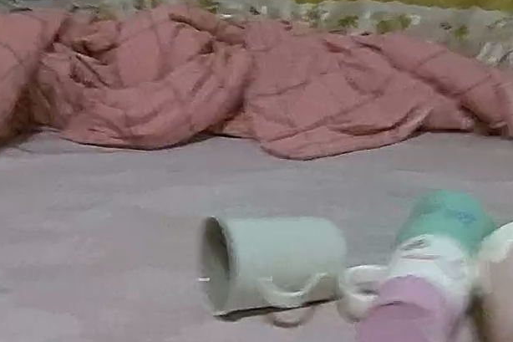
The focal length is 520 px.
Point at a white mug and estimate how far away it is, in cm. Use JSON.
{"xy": [285, 262], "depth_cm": 40.7}
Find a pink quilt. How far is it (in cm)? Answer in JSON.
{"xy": [169, 74], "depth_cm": 103.5}
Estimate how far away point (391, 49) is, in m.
1.194
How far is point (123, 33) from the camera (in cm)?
107.6
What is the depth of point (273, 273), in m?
0.401
